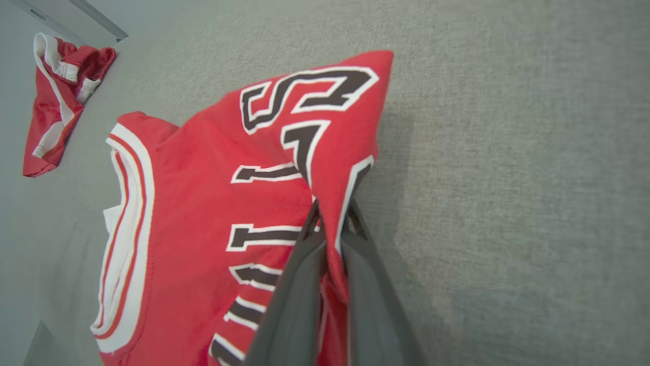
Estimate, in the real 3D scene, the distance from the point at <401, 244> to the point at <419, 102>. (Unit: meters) About 0.076m
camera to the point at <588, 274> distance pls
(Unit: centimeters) About 8.6cm
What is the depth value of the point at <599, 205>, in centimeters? About 9.1cm
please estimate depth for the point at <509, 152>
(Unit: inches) About 4.3in
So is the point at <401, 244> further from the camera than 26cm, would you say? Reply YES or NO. NO
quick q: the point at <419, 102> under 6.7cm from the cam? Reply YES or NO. NO
